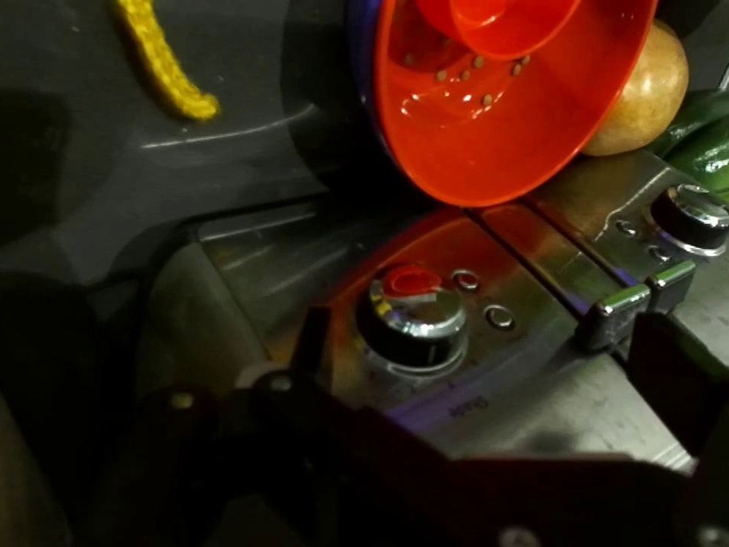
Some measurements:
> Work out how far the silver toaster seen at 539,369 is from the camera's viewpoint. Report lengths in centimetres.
17.5 cm
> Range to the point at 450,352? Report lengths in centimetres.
16.7 cm
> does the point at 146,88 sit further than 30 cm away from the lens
no
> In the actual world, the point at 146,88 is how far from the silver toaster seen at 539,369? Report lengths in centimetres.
15.8 cm
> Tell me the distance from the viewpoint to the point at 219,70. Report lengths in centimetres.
19.6 cm
